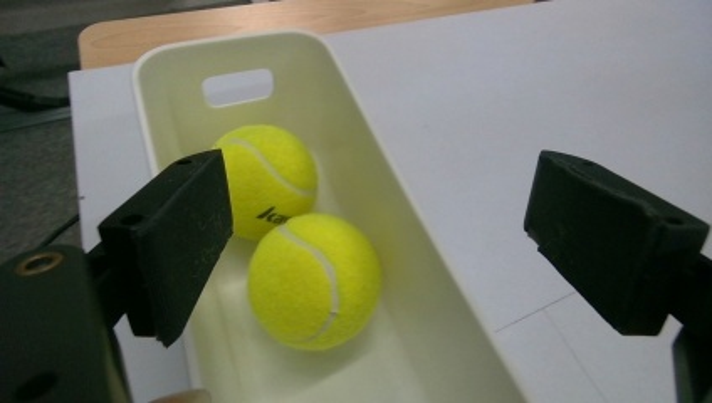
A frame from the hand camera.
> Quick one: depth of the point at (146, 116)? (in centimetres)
16.3 cm.
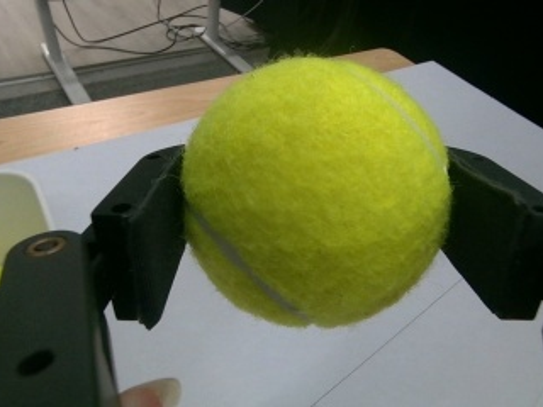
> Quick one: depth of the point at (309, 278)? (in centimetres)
8.1 cm.
